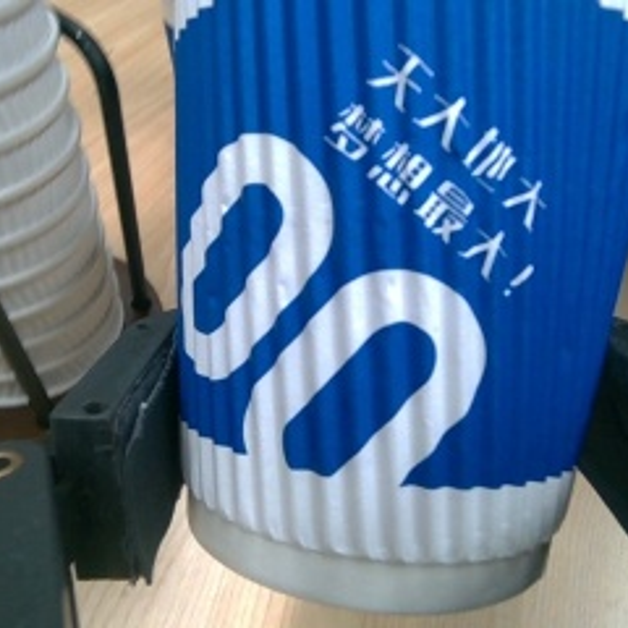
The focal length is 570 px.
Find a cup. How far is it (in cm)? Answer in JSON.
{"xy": [414, 137], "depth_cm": 5.6}
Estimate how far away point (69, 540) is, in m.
0.069
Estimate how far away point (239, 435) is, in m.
0.069
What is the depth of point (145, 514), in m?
0.074
